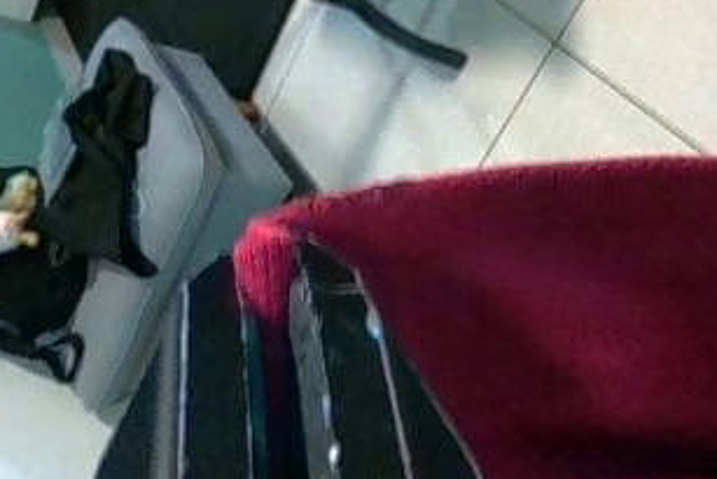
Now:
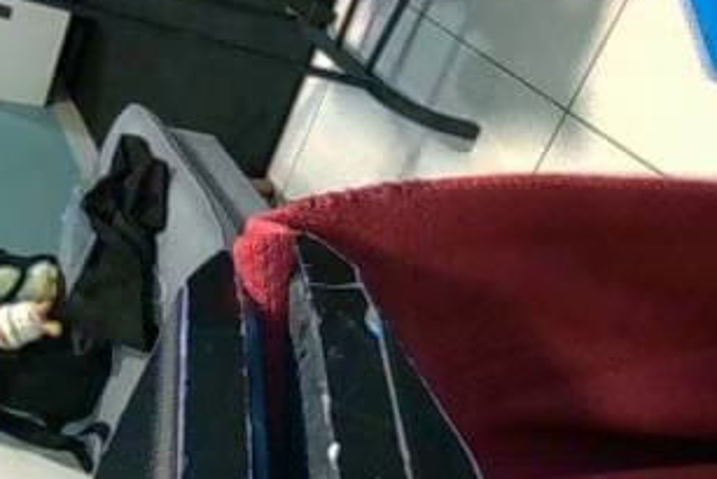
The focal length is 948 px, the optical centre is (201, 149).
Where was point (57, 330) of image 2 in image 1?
[34, 241]
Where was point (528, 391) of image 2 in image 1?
moved
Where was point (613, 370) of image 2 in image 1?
moved
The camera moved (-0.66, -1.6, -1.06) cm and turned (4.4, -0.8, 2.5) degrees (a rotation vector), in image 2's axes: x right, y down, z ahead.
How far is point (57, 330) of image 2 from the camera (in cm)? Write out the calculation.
Match in image 1: (34, 241)
Lens distortion: small
Corrected for the turn = (34, 241) rotated by (-4.4, 0.8, -2.5) degrees = (52, 322)
Disparity in y = 322 − 330 = -8 px, too small to triangulate
Depth by eye ≈ 147.2 cm
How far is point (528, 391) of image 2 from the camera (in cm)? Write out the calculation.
Match in image 1: it moved, so can't triangulate
Depth by eye ≈ 11.7 cm
